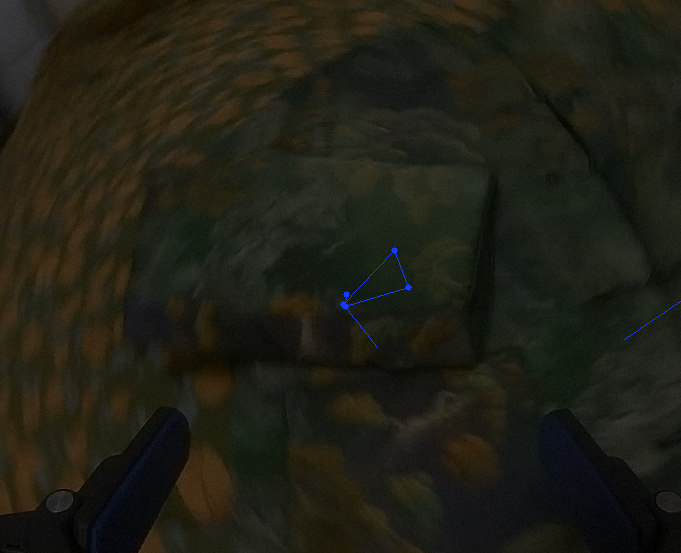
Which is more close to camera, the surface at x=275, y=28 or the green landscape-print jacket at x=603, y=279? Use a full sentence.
Of the surface at x=275, y=28 and the green landscape-print jacket at x=603, y=279, the camera is closer to the green landscape-print jacket at x=603, y=279.
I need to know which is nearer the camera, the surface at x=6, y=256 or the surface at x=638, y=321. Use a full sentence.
Comparing how far the surface at x=6, y=256 and the surface at x=638, y=321 are from the camera, the nearer is the surface at x=638, y=321.
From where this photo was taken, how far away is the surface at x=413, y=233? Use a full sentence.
The range from the camera to the surface at x=413, y=233 is 256 mm.
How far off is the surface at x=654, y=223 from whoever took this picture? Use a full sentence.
In this image, the depth of the surface at x=654, y=223 is roughly 218 mm.
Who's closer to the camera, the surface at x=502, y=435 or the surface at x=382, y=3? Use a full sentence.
The nearer to the camera, of the surface at x=502, y=435 and the surface at x=382, y=3, is the surface at x=502, y=435.
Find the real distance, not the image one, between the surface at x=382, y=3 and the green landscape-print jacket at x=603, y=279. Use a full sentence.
The straight-line distance between the surface at x=382, y=3 and the green landscape-print jacket at x=603, y=279 is 559 mm.
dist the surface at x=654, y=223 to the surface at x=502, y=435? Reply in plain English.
Straight-line distance, the surface at x=654, y=223 to the surface at x=502, y=435: 175 mm.
